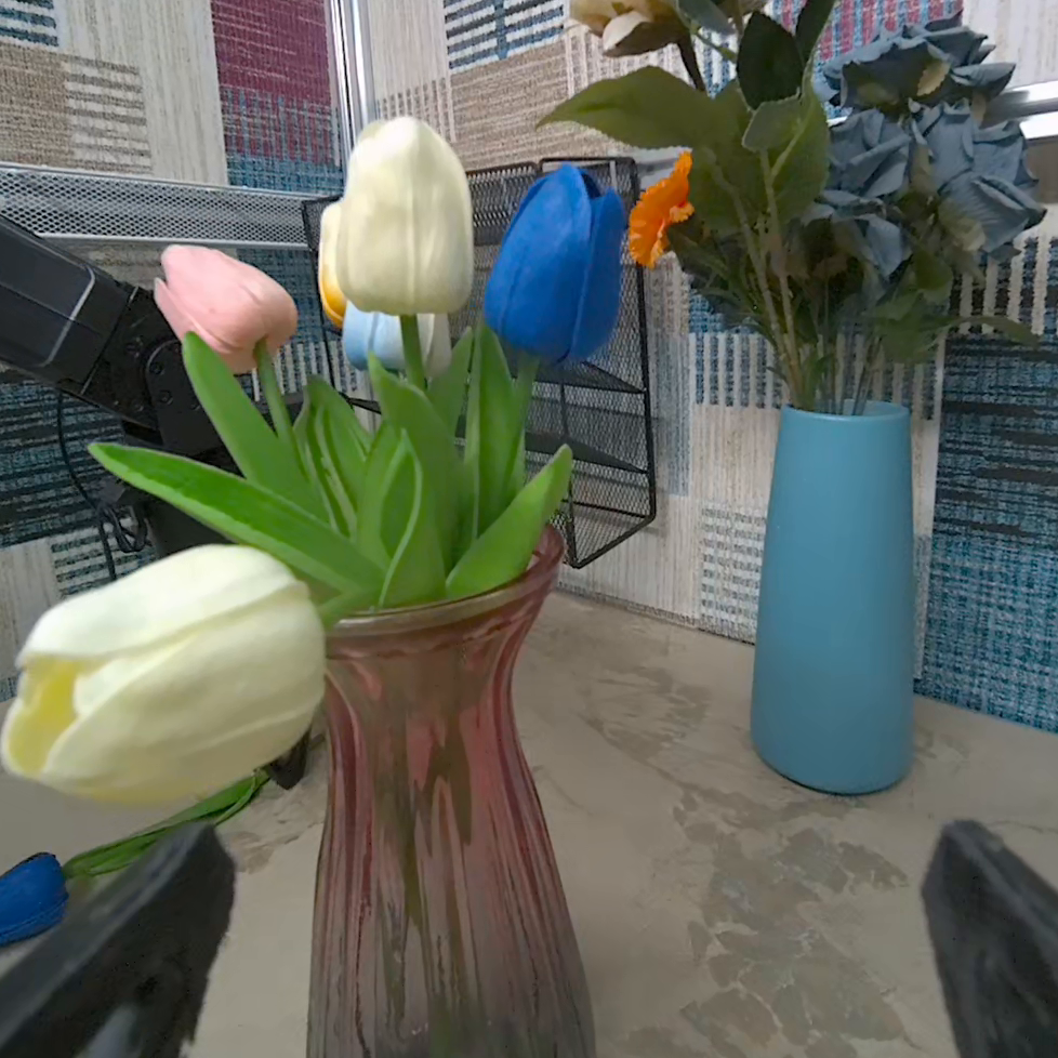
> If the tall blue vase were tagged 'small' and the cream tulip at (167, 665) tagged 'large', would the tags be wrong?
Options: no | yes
yes
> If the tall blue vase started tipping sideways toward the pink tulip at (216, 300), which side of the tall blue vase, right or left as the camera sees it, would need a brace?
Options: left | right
left
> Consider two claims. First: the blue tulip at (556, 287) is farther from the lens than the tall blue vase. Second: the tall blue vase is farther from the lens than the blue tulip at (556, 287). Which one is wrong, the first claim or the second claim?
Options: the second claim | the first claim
the first claim
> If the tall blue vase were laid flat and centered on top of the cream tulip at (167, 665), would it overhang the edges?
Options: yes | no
yes
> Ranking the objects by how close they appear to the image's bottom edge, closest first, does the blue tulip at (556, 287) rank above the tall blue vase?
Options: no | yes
no
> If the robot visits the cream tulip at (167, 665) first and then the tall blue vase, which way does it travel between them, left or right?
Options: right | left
right
